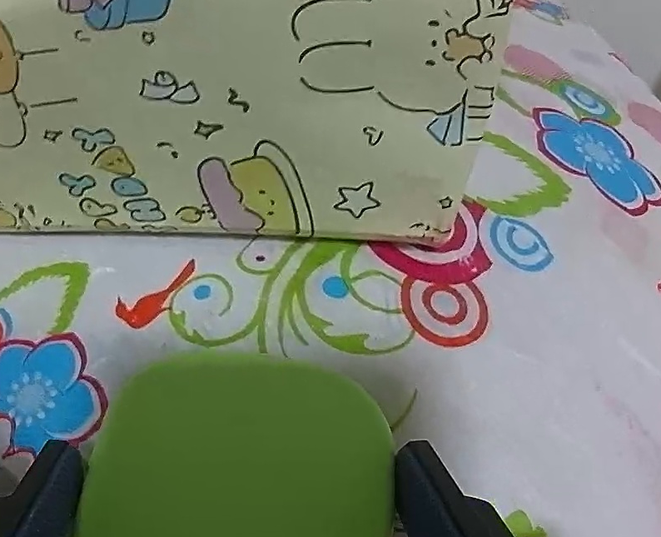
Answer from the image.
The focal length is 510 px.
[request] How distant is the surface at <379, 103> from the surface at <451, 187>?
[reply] 38 millimeters
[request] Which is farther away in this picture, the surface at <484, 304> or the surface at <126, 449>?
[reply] the surface at <484, 304>
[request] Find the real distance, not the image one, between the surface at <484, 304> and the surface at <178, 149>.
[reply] 108 millimeters
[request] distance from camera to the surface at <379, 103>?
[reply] 130 millimeters
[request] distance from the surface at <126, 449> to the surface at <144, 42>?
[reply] 97 millimeters
